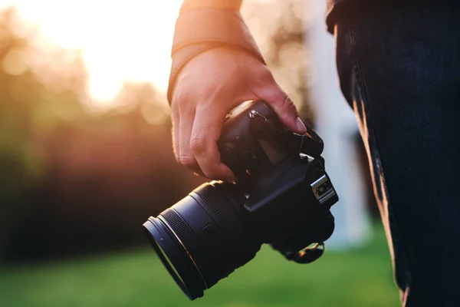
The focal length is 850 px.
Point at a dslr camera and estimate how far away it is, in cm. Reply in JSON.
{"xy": [249, 204], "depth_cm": 77.1}
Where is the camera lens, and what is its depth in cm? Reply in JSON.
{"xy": [203, 236], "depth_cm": 78.1}
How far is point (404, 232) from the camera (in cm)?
65.7
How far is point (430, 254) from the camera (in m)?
0.644
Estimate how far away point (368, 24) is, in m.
0.658
